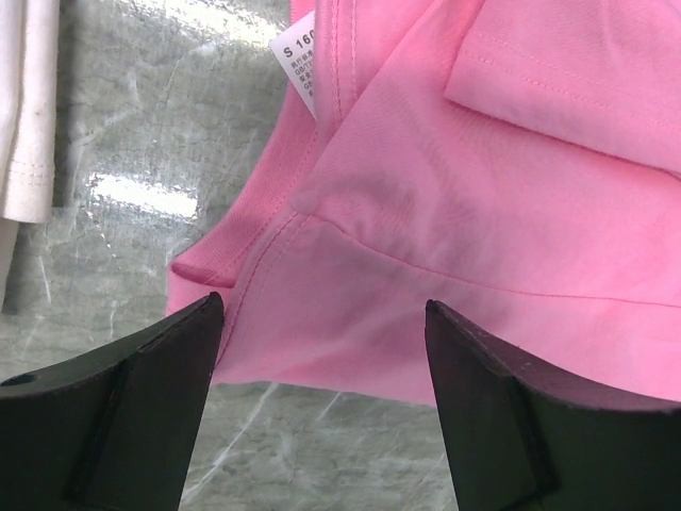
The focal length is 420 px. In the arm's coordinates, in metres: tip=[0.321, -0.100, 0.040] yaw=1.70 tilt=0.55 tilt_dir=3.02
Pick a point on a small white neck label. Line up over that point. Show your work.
Small white neck label: at (298, 59)
Spot straight below the gripper: (319, 295)
Gap right in the picture ≈ -0.005 m
Gap up in the picture ≈ 0.083 m
Picture right, in the arm's axes = (cos(yaw), sin(yaw)) = (cos(1.70), sin(1.70)) = (-0.129, 0.992)
Picture up, in the arm's axes = (-sin(yaw), cos(yaw)) = (-0.992, -0.129)
Move = gap right · picture right + gap up · picture up = -0.005 · (-0.129, 0.992) + 0.083 · (-0.992, -0.129) = (-0.082, -0.016) m
Goal = tip + move = (0.321, -0.100) + (-0.082, -0.016) = (0.239, -0.116) m
Distance to move = √((-0.082)² + (-0.016)²) = 0.084 m
Already lined up (within 0.02 m)? 0.084 ≥ 0.02, so no
